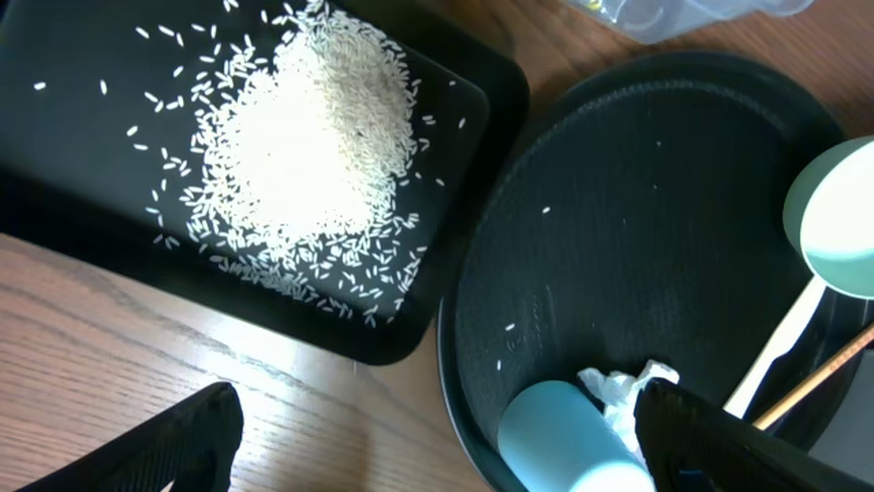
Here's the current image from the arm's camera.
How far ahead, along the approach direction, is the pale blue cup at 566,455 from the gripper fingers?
Roughly 10 centimetres.
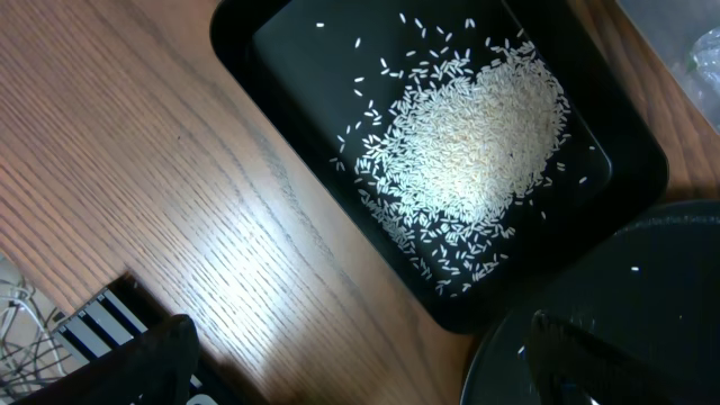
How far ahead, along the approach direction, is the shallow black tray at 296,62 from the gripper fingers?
Roughly 20 centimetres.
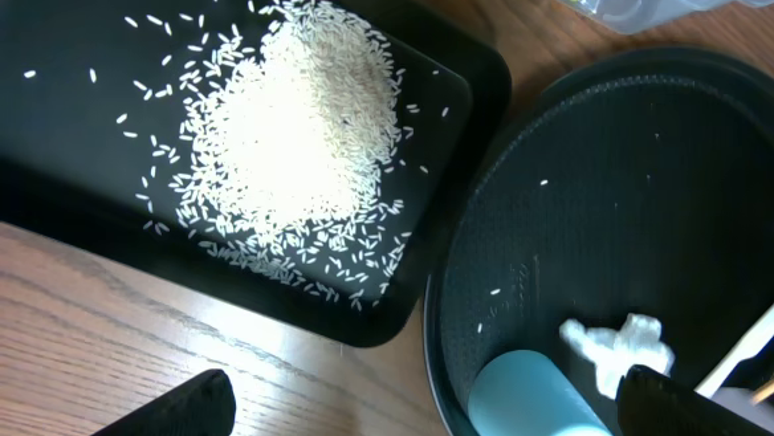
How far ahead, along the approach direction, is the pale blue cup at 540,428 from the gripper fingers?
Roughly 10 centimetres.
